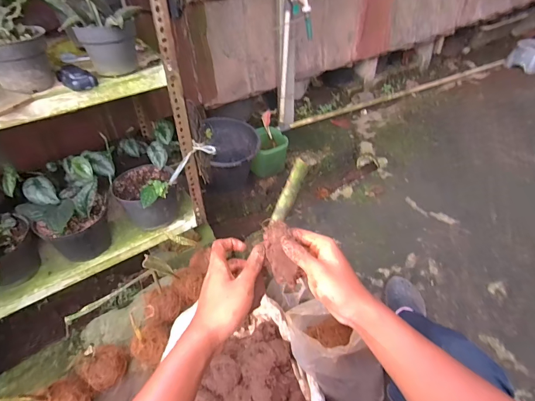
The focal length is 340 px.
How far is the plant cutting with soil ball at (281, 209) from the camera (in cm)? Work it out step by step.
Edges: (298, 157), (290, 288)
Actual size ≈ 18.8 cm
Size in pixels = √((298 - 290)² + (288 - 157)²) = 131 px
Distance from the camera = focal length × actual size / size in pixels = 340 × 18.8 / 131 = 48.8 cm
